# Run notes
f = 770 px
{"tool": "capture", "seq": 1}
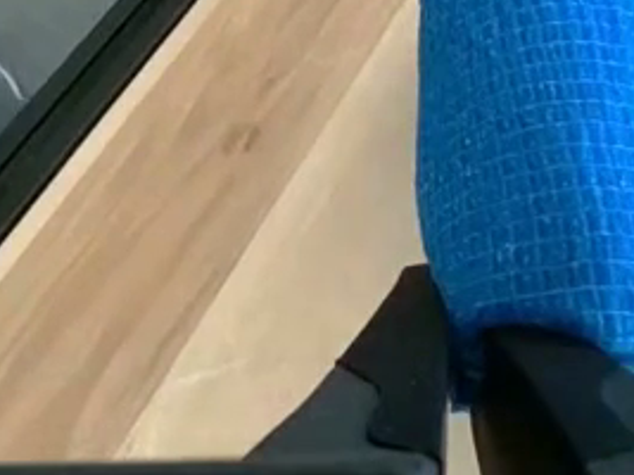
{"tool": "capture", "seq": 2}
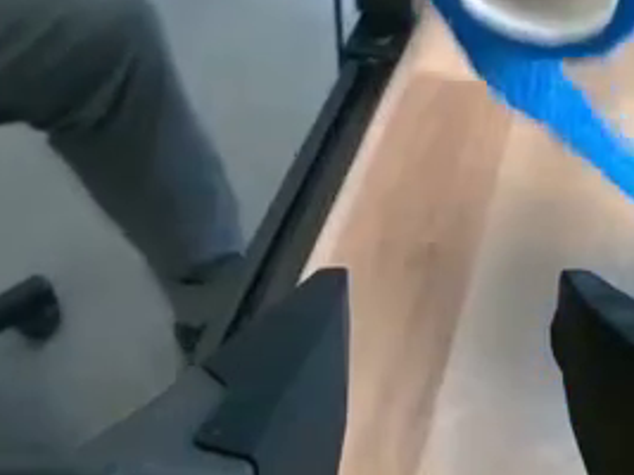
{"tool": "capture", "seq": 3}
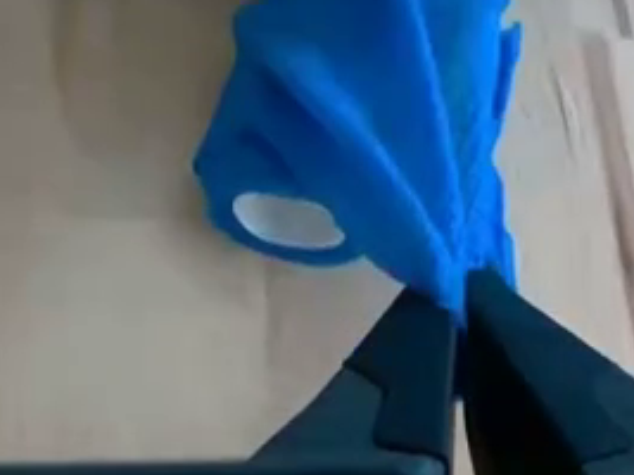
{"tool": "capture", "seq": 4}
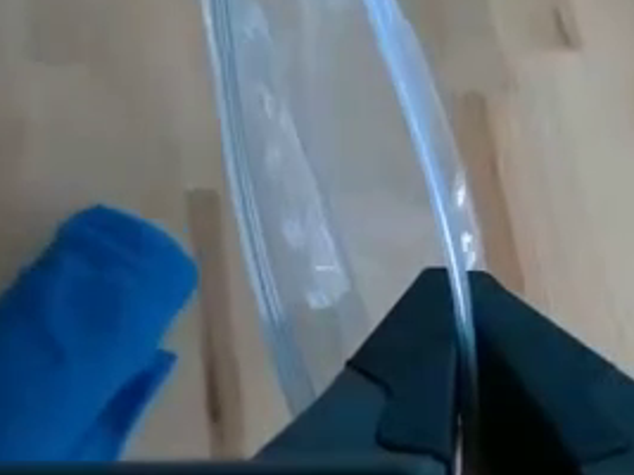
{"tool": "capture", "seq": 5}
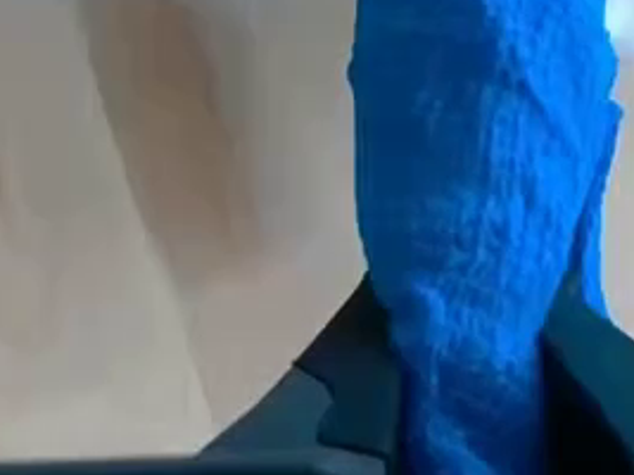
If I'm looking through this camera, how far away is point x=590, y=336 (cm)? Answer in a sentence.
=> It's roughly 8.1 cm from the lens.
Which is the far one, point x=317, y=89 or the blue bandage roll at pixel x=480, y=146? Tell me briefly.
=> Farther: point x=317, y=89
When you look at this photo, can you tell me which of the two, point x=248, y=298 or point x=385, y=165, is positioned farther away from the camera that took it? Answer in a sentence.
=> Point x=248, y=298 sits farther back.
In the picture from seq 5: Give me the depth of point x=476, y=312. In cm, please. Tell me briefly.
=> 7.8 cm, roughly.
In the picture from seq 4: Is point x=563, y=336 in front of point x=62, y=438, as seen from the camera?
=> yes
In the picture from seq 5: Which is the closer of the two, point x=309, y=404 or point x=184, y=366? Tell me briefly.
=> Point x=309, y=404, by the look of it.
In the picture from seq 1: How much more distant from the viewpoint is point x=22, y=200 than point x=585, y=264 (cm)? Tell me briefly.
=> Close to 9.9 cm.
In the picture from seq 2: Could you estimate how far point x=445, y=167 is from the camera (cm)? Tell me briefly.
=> Around 28.0 cm.
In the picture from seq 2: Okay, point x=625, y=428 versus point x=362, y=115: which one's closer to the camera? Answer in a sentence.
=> The closer one is point x=625, y=428.
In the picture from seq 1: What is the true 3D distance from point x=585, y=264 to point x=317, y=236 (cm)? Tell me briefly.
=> Estimated: 8.7 cm.
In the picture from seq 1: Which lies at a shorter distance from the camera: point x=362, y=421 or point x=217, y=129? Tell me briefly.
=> Point x=362, y=421, it seems.
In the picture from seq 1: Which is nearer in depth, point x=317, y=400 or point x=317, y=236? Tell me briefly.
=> Point x=317, y=400, it seems.
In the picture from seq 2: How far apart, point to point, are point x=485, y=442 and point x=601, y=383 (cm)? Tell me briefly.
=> 13.3 cm
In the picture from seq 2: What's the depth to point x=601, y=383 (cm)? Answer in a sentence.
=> Its depth is about 8.7 cm.
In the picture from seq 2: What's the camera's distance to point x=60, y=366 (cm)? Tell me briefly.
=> 110.6 cm.
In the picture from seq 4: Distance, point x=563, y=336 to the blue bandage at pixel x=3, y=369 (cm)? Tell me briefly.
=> Close to 14.5 cm.
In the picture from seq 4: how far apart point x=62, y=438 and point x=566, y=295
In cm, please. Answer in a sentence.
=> It's about 17.5 cm.
